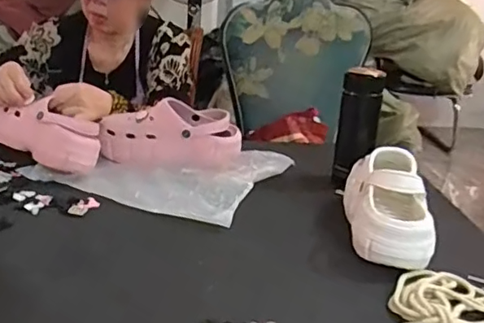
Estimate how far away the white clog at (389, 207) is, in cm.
72.3
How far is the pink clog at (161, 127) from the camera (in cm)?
97.6
